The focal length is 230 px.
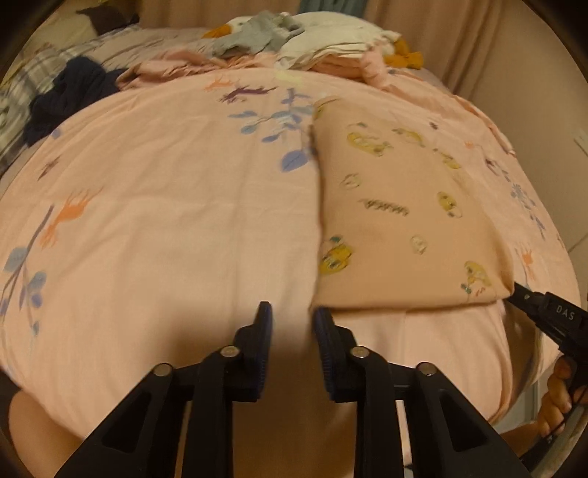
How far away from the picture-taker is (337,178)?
15.8 cm

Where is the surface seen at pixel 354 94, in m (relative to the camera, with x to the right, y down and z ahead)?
(0.132, -0.341, 0.392)

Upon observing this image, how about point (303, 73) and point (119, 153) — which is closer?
point (119, 153)

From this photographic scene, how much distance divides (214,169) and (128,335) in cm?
15.0

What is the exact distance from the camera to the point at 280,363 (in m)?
0.106

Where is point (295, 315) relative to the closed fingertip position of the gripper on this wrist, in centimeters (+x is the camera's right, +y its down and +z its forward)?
(0.1, -0.1, -1.2)

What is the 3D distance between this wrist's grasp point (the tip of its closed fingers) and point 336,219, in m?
0.064

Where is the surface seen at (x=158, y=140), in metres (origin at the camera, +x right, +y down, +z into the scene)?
(-0.157, -0.129, 0.204)

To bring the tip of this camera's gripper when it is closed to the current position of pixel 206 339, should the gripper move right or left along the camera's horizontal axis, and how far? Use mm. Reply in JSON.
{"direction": "left", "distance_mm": 45}

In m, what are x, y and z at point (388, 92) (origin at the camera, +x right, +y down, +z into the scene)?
(0.255, -0.428, 0.457)

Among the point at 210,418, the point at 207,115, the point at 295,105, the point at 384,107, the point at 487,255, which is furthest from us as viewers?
the point at 384,107

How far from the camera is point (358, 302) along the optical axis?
0.381ft

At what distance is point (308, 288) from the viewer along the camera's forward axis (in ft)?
0.419

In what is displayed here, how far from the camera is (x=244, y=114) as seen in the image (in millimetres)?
258

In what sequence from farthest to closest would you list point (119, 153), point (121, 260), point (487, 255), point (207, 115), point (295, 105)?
1. point (295, 105)
2. point (207, 115)
3. point (119, 153)
4. point (487, 255)
5. point (121, 260)

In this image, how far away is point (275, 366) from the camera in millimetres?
105

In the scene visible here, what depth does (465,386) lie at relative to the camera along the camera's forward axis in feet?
0.324

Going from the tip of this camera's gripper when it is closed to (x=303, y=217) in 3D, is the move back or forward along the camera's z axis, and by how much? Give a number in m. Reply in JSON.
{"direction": "forward", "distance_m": 0.029}

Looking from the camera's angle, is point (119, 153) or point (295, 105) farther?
point (295, 105)

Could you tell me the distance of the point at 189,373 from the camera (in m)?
0.065

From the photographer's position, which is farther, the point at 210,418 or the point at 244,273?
the point at 244,273

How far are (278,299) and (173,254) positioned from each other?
0.072 m

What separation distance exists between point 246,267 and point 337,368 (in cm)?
8.0

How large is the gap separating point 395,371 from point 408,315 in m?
0.067

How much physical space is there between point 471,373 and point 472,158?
46.0 cm

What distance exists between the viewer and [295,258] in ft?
0.451

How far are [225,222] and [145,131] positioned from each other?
0.207 m
